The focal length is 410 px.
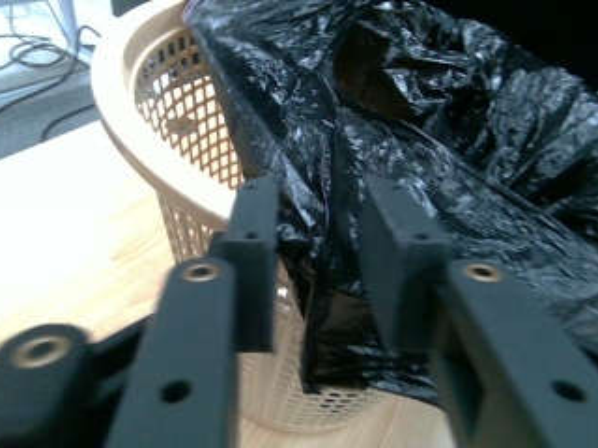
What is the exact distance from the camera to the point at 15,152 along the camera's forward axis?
4.570 feet

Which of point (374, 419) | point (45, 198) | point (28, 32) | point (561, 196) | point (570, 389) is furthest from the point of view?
point (28, 32)

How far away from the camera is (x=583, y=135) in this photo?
0.730 feet

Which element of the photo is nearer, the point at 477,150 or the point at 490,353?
the point at 490,353

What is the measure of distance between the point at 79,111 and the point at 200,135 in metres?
1.624

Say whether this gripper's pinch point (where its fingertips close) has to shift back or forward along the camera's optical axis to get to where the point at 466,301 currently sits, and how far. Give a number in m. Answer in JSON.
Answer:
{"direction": "back", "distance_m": 0.041}

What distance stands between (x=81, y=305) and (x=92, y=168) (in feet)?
0.652

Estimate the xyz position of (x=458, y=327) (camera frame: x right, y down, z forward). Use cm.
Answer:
(2.7, 1.7, 6.8)

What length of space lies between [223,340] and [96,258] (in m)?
0.390

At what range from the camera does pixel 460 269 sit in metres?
0.075

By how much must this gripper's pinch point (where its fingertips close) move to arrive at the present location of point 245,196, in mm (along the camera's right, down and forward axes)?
(-17, -2, -6)

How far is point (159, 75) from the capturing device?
22.7 cm

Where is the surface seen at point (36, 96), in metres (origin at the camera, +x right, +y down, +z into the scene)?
(-1.081, -0.528, 1.647)

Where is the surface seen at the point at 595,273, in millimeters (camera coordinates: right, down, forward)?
(101, 17, 138)

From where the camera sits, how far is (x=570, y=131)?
226mm

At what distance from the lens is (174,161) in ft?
0.438

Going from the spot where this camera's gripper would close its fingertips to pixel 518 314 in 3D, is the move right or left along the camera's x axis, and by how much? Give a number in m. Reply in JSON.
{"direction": "right", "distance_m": 0.031}

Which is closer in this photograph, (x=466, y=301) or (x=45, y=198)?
(x=466, y=301)

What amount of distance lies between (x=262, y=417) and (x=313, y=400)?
6.5cm

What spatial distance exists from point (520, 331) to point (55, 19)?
2.510m

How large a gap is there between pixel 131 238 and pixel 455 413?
0.410 metres

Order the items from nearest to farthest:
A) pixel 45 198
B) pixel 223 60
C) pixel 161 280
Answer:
pixel 223 60 → pixel 161 280 → pixel 45 198

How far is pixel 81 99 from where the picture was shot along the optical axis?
1685 millimetres

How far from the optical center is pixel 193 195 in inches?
4.95

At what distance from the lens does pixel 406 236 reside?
8.0 centimetres

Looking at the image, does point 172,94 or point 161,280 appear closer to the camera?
point 172,94

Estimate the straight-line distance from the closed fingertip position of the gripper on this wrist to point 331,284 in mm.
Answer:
23
